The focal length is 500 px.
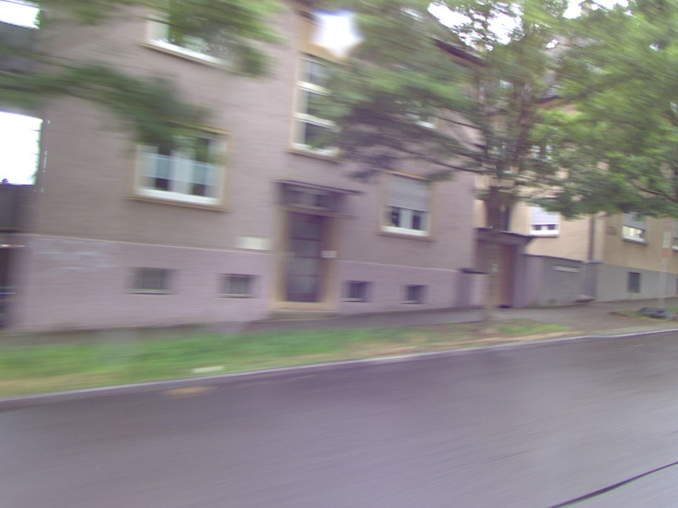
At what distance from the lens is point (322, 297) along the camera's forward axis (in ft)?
41.4

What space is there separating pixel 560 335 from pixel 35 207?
10.4 metres

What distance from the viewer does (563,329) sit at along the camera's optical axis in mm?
10785

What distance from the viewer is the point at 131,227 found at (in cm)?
1035

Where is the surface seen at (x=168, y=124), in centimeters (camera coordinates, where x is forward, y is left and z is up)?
(841, 281, 206)

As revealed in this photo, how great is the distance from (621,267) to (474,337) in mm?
12500

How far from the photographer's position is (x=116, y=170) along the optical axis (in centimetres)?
1016

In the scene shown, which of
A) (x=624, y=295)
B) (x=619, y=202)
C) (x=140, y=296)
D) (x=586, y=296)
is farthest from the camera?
(x=624, y=295)

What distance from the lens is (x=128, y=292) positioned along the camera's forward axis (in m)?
10.3

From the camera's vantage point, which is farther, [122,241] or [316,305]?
[316,305]

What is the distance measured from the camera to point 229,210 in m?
11.3

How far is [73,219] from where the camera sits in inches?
387

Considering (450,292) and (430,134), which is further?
(450,292)

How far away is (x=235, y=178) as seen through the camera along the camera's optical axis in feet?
37.3

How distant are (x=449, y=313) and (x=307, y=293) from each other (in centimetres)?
369

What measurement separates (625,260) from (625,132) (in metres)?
9.58

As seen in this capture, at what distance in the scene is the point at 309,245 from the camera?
1369cm

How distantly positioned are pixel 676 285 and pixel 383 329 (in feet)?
62.8

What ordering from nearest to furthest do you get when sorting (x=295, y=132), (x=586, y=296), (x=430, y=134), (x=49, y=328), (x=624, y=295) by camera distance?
(x=430, y=134)
(x=49, y=328)
(x=295, y=132)
(x=586, y=296)
(x=624, y=295)

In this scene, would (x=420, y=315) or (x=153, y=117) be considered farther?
(x=420, y=315)

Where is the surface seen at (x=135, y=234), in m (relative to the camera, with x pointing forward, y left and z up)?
(10.35, 4.11, 0.38)

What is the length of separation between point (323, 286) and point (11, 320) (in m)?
6.37

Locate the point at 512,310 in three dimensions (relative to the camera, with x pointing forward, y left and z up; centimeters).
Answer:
(1399, -499, -156)
